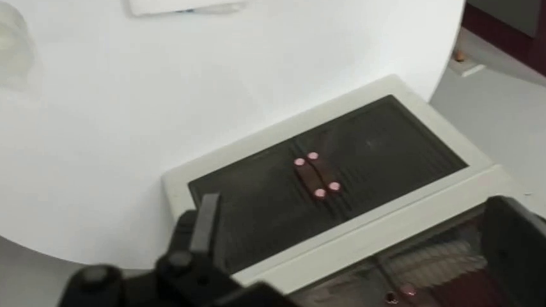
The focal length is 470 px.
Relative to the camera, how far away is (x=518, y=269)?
0.141 metres

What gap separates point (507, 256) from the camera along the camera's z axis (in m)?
0.147

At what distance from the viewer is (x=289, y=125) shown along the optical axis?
62.6 cm

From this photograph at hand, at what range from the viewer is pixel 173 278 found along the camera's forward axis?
107mm

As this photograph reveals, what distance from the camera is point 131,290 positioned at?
108 mm

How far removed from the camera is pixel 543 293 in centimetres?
13.0

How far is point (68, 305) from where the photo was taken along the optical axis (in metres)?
0.097
